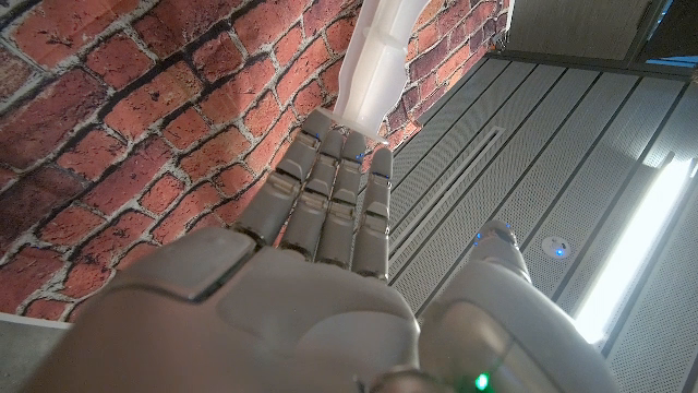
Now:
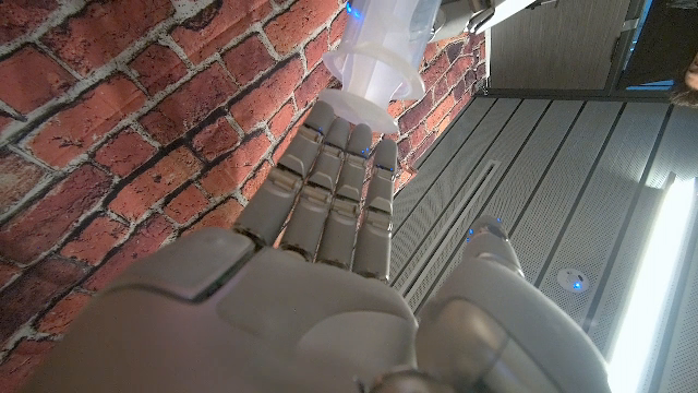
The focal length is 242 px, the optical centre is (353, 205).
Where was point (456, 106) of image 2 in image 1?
[470, 59]
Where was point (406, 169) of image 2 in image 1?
[412, 121]
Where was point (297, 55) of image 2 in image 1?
out of view
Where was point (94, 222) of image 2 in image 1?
[90, 134]
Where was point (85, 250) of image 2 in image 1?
[82, 163]
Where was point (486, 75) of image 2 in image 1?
[506, 28]
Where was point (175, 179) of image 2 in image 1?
[173, 99]
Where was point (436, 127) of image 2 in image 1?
[447, 79]
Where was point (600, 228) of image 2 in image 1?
[591, 201]
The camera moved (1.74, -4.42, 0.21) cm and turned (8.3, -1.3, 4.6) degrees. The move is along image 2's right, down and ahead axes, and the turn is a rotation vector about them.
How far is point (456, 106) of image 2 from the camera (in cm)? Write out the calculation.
Match in image 1: (470, 59)
Lens distortion: small, but non-square pixels can throw off triangulation
Depth ≈ 98.6 cm
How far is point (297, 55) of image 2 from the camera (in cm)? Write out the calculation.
Match in image 1: out of view, so can't triangulate
Depth ≈ 52.3 cm
